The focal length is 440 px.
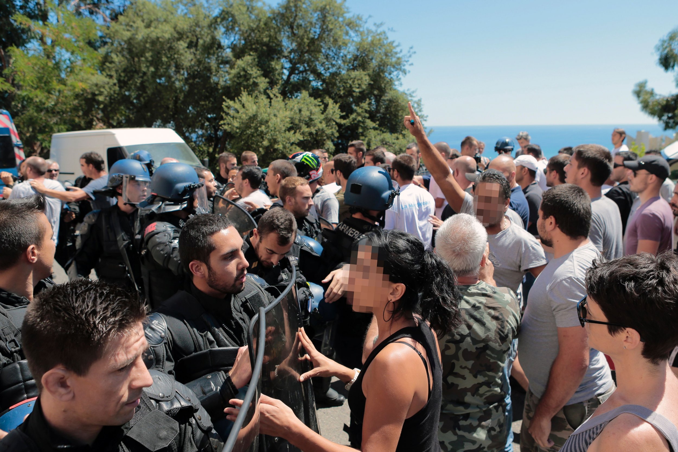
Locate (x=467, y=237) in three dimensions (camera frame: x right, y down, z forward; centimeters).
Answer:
(68, 6, 233)

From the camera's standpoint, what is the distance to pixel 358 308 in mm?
1882

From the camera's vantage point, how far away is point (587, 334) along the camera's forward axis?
222cm

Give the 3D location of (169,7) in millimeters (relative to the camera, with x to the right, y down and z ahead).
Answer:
(-7261, -9382, 18891)

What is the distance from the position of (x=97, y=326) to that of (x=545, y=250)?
12.3ft

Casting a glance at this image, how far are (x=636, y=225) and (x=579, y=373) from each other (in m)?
2.73

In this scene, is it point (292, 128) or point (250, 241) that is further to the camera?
point (292, 128)

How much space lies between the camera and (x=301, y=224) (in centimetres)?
443

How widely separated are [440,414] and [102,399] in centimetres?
157

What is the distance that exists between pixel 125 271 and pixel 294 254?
1.85m

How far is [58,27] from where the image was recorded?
56.4 ft

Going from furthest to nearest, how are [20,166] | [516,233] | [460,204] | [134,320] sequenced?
[20,166], [460,204], [516,233], [134,320]

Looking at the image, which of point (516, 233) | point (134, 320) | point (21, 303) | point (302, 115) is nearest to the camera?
point (134, 320)

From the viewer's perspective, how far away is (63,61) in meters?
17.5

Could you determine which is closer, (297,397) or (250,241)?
(297,397)

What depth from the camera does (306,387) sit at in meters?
1.80

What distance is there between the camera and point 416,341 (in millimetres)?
1701

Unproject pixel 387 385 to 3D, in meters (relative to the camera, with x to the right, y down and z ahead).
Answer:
(0.17, 0.56, 1.56)

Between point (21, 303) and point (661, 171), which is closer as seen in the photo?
point (21, 303)

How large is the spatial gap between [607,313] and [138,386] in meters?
1.61

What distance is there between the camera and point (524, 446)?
8.55 feet

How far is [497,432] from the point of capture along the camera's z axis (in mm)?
2209

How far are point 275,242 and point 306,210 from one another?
3.97 ft
